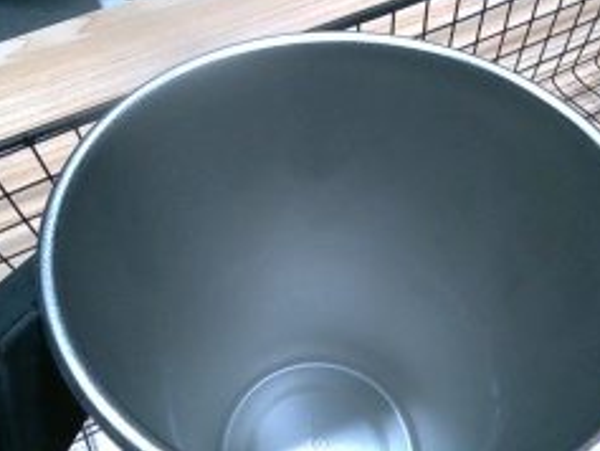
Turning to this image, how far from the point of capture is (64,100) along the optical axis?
26.3 centimetres

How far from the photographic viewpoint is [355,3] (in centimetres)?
29.9

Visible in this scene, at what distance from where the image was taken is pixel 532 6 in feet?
0.959

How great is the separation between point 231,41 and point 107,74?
0.213ft

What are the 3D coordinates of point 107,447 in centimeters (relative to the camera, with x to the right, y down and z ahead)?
(-6.0, 6.9, 16.8)

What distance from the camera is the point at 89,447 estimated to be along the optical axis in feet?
0.549

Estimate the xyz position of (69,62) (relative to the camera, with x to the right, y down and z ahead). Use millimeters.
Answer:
(-119, -84, 279)

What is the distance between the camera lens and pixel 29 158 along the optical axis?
0.794 ft

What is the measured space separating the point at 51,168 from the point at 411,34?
18.7 cm

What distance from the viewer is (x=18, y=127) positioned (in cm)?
25.3

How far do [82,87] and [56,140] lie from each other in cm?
3.5

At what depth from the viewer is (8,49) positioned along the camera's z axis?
287 mm

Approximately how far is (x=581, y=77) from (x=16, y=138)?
240 mm

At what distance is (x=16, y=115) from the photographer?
25.8 cm
